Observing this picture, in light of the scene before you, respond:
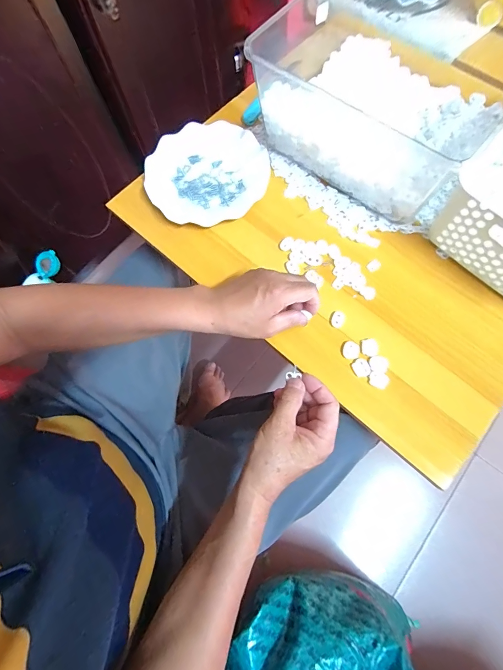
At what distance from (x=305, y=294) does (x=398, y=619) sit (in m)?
0.77

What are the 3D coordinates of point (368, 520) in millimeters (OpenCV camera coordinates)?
(326, 513, 880)

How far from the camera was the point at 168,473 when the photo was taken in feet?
1.46

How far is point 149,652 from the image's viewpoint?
0.940 feet

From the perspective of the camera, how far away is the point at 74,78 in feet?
2.28

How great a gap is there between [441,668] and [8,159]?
1.37 m

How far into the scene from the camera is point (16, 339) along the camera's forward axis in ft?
1.10

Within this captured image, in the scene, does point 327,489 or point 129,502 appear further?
point 327,489

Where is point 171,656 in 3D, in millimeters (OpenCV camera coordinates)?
(-70, 280, 277)

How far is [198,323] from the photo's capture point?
14.39 inches

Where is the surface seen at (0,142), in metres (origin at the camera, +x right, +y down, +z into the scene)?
(-0.483, -0.371, 0.613)

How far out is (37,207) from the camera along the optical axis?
2.418 feet

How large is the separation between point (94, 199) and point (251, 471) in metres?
0.82

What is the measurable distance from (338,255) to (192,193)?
240 mm

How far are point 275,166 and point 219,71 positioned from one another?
67.9 cm

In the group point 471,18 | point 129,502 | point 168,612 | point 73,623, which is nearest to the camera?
point 73,623

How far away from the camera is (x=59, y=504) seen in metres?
0.28

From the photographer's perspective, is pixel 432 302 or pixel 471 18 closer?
pixel 432 302

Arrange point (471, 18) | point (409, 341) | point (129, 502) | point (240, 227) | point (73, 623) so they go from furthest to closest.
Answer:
1. point (471, 18)
2. point (240, 227)
3. point (409, 341)
4. point (129, 502)
5. point (73, 623)

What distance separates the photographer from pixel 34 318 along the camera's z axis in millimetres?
329

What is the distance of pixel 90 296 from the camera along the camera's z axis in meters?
0.35

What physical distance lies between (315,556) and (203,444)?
0.54 meters

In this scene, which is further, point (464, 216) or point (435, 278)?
point (435, 278)
